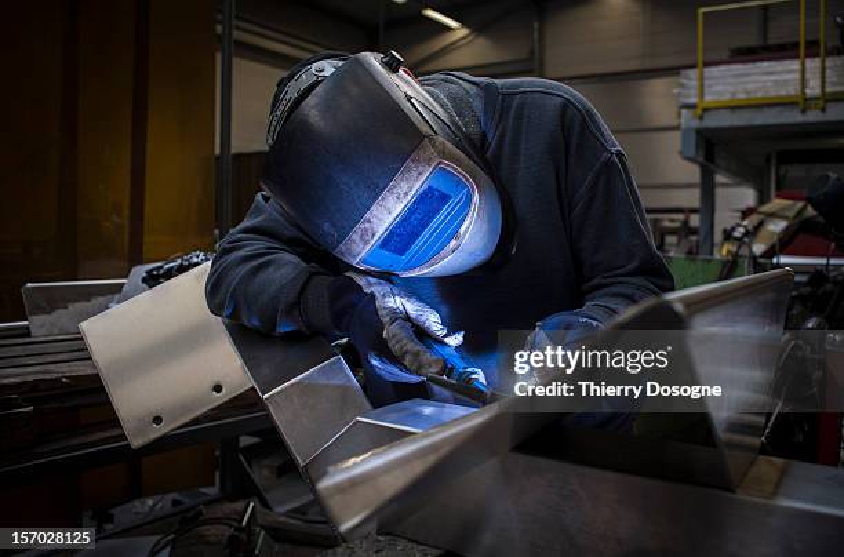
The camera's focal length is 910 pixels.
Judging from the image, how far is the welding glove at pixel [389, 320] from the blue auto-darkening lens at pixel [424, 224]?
12.5 cm.

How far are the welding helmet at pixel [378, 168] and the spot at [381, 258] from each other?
11.8 cm.

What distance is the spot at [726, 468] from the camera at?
62.9 cm.

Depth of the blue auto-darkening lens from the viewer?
98.6 cm.

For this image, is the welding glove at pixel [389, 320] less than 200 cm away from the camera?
Yes.

